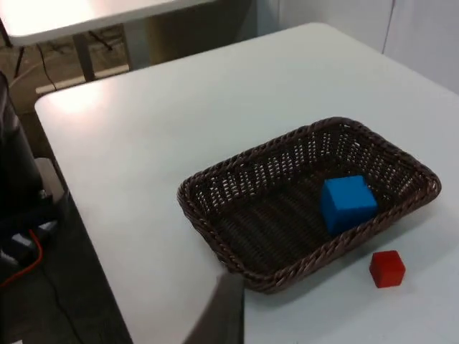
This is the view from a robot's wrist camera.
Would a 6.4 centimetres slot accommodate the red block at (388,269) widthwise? Yes.
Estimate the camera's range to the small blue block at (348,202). Looking through the camera, the small blue block at (348,202) is about 51.8 centimetres away.
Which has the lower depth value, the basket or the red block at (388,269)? From the camera's viewpoint, the closer of the basket and the red block at (388,269) is the red block.
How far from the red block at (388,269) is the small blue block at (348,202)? The red block at (388,269) lies at a distance from the small blue block at (348,202) of about 8.6 centimetres.
